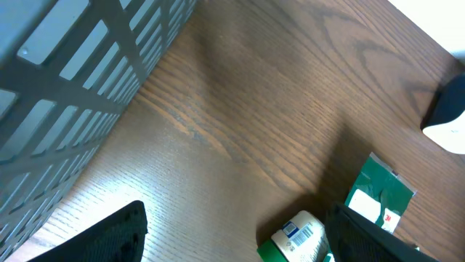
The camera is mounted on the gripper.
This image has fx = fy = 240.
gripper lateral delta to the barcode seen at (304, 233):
Right: 8.3 centimeters.
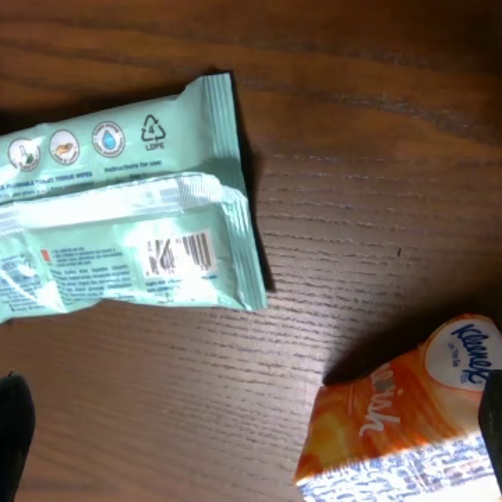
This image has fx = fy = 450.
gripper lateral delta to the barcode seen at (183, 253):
Left: 2.4 centimeters.
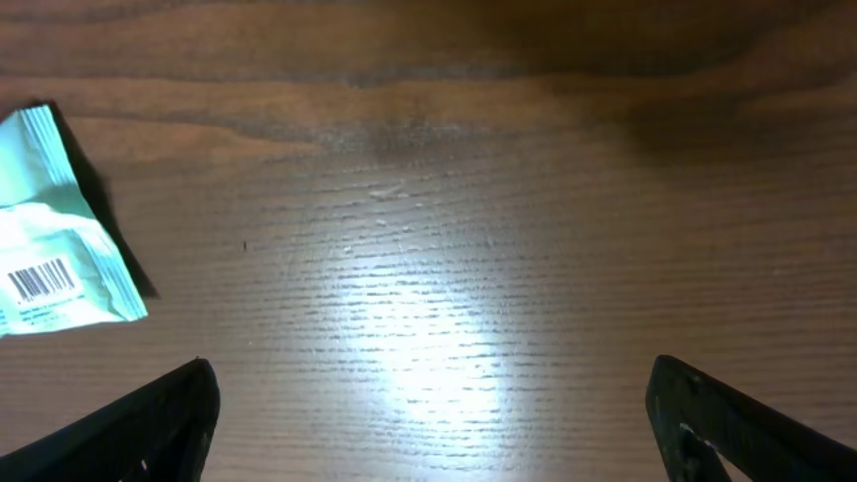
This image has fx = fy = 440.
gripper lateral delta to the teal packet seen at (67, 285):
Left: 14.0 centimeters.
